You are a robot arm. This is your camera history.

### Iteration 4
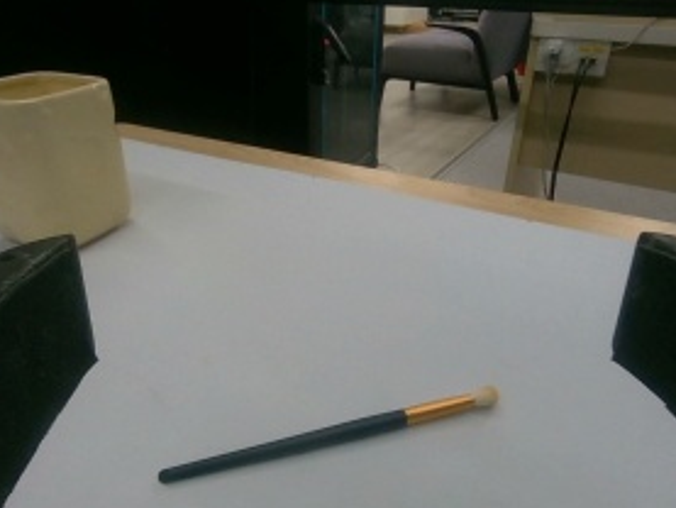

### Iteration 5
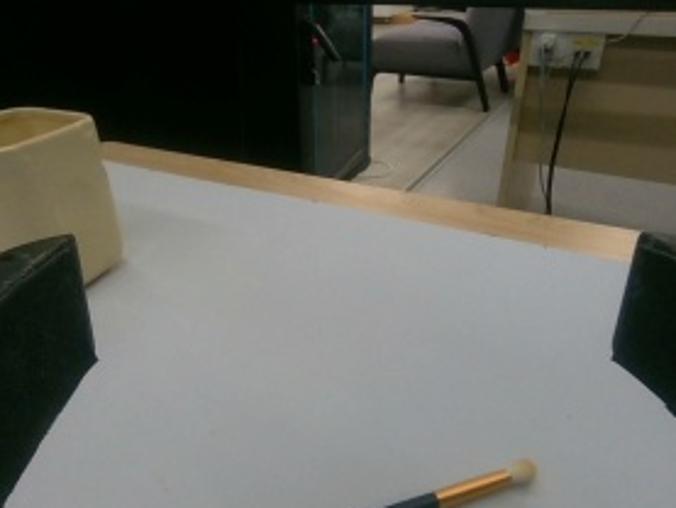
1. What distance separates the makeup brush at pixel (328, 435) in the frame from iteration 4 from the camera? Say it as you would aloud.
Nine inches.

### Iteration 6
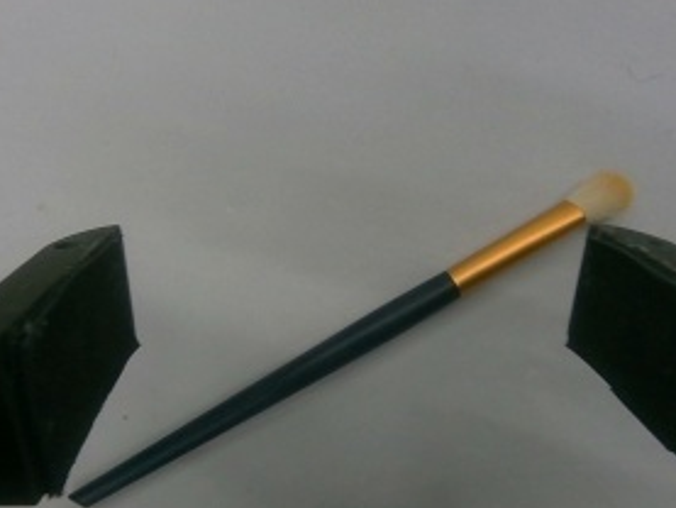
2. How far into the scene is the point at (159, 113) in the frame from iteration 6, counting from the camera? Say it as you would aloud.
Six inches.
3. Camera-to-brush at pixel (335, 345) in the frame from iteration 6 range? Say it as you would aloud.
Five inches.

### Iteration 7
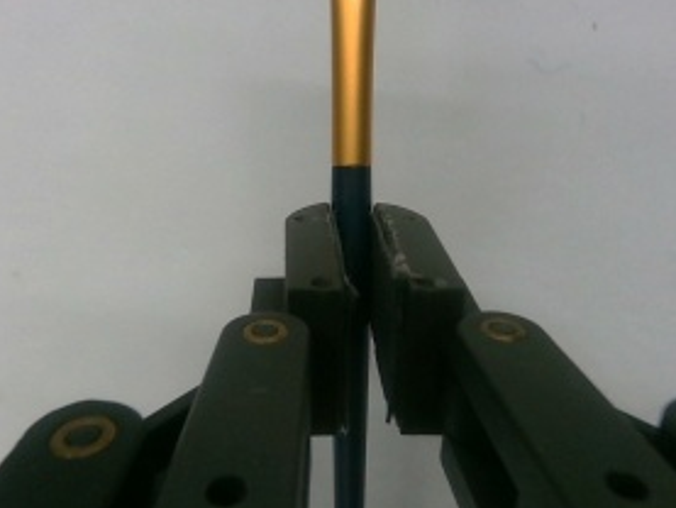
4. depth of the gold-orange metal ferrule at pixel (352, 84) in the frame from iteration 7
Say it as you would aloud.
Three inches.

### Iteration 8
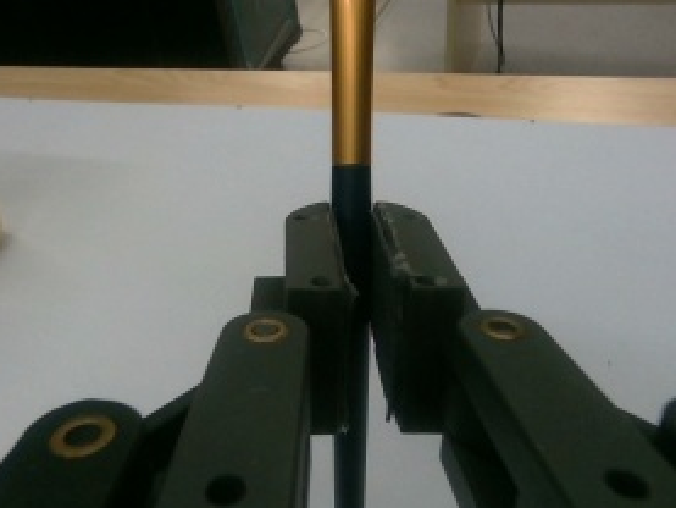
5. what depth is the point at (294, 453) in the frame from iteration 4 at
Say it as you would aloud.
Nine inches.
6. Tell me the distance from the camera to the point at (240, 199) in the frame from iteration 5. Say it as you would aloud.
Twenty inches.

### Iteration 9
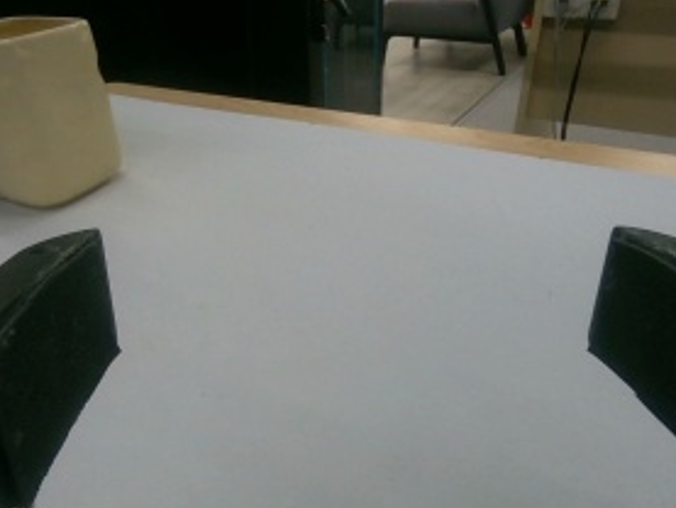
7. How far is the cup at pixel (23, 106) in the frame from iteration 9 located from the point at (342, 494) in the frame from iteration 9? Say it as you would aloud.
Twelve inches.
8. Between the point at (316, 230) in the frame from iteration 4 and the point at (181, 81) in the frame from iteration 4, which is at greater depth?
The point at (181, 81) in the frame from iteration 4.
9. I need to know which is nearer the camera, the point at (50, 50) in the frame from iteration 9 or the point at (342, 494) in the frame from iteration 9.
The point at (342, 494) in the frame from iteration 9.
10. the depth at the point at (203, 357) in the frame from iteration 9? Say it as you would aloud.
Nine inches.
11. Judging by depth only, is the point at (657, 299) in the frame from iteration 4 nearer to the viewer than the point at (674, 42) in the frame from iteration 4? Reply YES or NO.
YES.
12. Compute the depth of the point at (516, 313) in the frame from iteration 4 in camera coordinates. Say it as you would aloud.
Thirteen inches.
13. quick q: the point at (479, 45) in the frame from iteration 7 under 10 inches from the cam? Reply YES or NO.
YES.
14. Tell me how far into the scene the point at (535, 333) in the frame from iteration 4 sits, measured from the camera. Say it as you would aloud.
Twelve inches.
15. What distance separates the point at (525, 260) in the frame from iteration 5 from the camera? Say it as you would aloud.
Sixteen inches.
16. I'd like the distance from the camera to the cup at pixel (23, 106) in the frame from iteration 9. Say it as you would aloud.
Thirteen inches.
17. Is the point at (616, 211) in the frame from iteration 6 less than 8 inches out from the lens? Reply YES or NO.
YES.
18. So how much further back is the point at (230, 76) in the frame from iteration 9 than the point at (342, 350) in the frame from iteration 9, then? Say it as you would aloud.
Fifty inches.
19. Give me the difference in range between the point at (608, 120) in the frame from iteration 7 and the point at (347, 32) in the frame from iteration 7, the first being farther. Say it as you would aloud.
Two inches.
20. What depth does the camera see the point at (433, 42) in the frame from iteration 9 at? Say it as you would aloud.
One hundred sixty-one inches.
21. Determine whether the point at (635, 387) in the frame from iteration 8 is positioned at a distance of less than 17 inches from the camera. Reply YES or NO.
YES.
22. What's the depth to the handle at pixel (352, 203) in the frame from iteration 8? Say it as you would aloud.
Four inches.
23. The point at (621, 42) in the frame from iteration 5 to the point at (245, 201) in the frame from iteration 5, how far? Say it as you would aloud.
Forty-nine inches.
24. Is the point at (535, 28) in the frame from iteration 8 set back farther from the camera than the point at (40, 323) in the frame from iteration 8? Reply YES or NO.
YES.
